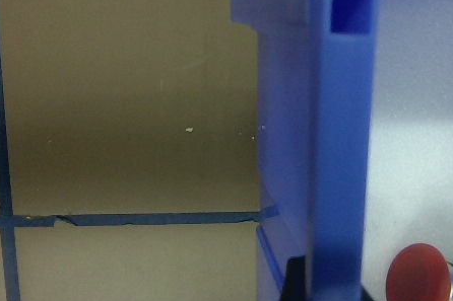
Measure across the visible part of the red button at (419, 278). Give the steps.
True size ≈ 3.0 cm
Edges: (389, 266), (451, 291)
Apparent size = √((451 − 389)² + (291 − 266)²) = 67 px
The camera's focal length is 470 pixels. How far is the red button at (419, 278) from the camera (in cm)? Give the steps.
Depth = focal length × true size / apparent size = 470 × 3.0 / 67 = 21.0 cm
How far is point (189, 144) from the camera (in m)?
0.368
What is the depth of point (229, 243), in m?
0.393
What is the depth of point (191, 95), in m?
0.360
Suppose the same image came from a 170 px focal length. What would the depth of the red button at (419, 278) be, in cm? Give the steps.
Depth = focal length × true size / apparent size = 170 × 3.0 / 67 = 7.6 cm
